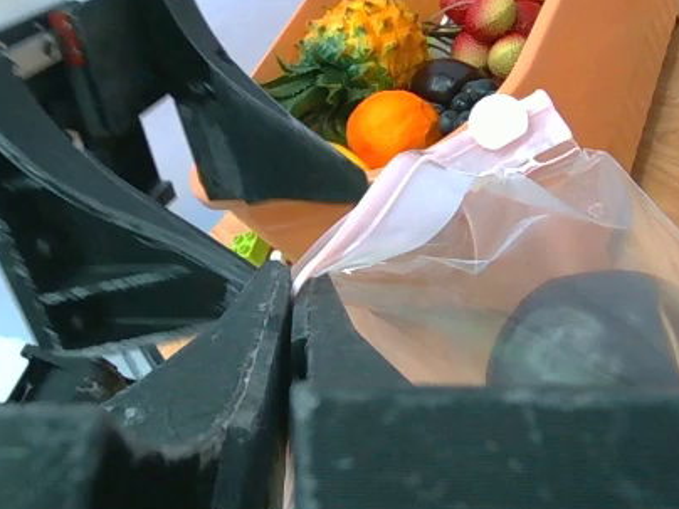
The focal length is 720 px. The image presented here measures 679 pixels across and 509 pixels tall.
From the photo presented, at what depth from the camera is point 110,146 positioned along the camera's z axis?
27.6 centimetres

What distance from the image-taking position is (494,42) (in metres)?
0.547

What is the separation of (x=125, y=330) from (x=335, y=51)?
347 millimetres

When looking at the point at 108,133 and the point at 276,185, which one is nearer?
the point at 108,133

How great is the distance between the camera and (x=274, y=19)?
33.20 inches

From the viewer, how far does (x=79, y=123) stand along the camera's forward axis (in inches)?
10.51

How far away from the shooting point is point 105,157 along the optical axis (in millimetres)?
274

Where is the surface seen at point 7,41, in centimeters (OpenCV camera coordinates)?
(-11.0, -7.1, 23.0)

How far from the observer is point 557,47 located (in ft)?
1.218

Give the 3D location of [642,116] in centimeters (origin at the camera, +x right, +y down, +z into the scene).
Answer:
(20.2, -9.3, 47.8)

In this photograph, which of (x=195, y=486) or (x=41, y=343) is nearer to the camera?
(x=195, y=486)

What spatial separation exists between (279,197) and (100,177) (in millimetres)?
103

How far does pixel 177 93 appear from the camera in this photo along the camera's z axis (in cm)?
29.4

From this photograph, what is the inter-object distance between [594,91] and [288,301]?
342mm

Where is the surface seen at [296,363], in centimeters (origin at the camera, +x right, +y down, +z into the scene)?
(-0.6, 1.5, 10.1)

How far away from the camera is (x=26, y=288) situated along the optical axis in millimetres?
221

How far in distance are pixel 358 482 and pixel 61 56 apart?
0.253 meters

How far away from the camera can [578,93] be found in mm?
394

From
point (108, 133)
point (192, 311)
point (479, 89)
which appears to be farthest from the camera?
point (479, 89)

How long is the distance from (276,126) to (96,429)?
255 millimetres

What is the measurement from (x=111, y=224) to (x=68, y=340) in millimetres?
47

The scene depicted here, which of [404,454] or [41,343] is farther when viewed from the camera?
[41,343]

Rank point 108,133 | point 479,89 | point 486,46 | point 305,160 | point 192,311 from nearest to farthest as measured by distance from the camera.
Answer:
point 192,311
point 108,133
point 305,160
point 479,89
point 486,46
